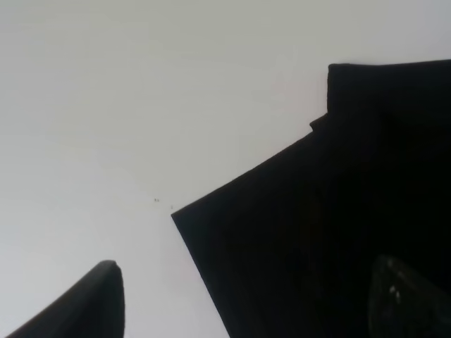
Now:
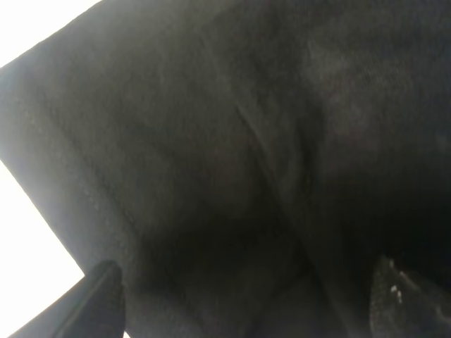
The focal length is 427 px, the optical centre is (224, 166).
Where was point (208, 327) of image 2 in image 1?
out of view
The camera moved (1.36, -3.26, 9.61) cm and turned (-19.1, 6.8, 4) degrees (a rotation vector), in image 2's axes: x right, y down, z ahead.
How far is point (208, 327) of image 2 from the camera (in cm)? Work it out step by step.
Match in image 1: out of view, so can't triangulate
Estimated depth ≈ 12.6 cm
